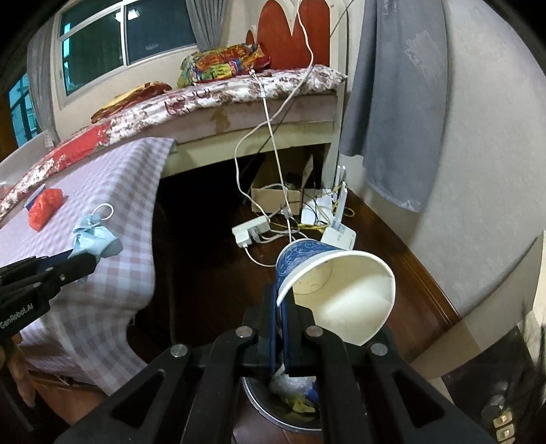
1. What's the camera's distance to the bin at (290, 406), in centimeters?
33.4
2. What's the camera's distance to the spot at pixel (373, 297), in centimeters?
12.7
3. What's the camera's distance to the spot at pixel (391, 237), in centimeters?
67.4
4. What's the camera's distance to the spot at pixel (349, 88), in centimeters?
60.9
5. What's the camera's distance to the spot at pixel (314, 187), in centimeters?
96.8
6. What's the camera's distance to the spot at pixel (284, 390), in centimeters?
33.8
